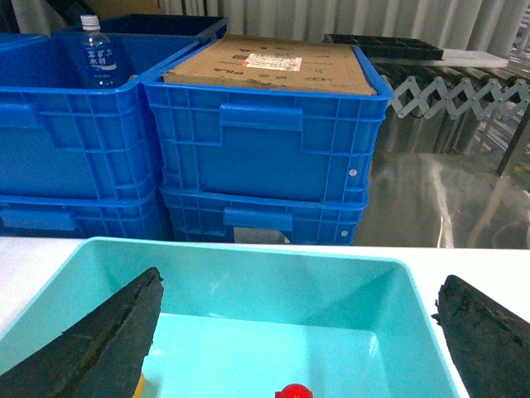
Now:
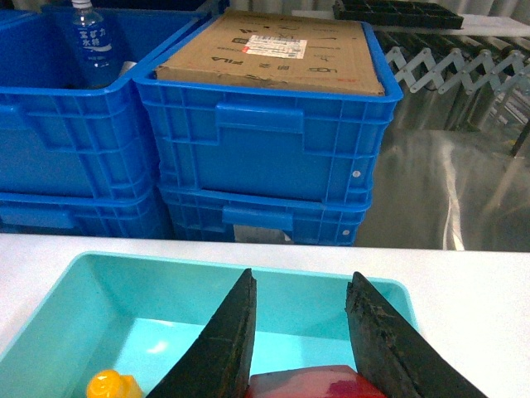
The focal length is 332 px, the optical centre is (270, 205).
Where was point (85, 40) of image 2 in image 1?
[92, 59]
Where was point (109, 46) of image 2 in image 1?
[115, 65]
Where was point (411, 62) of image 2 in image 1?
[398, 89]
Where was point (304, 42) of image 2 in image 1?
[299, 59]
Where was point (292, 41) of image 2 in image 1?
[288, 58]
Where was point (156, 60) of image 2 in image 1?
[163, 69]
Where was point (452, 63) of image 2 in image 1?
[436, 90]
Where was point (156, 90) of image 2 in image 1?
[164, 93]
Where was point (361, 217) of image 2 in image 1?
[359, 216]
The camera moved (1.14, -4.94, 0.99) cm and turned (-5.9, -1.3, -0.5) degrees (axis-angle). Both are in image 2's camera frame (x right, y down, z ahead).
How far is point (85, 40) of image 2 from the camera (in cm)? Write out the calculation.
Same point in image 1: (92, 59)
Lens distortion: small
With the camera's turn undone = (92, 59) rotated by (5.9, 1.3, 0.5) degrees = (94, 17)
Parallax in y = 17 - 40 = -23 px
Pixels from centre = 17 - 205 = -188 px
Depth = (focal length * move down - pixels from centre * move ahead) / parallax = (332 * (-4.94) - (-188) * 0.99) / (-23) = (-1640.08 - (-186.12)) / (-23) = -1453.96 / (-23) = 63.2 cm
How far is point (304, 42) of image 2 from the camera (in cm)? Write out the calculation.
Same point in image 1: (299, 59)
Lens distortion: small
With the camera's turn undone = (299, 59) rotated by (5.9, 1.3, 0.5) degrees = (310, 16)
Parallax in y = 16 - 42 = -26 px
Pixels from centre = 16 - 205 = -189 px
Depth = (focal length * move down - pixels from centre * move ahead) / parallax = (332 * (-4.94) - (-189) * 0.99) / (-26) = (-1640.08 - (-187.11)) / (-26) = -1452.97 / (-26) = 55.9 cm
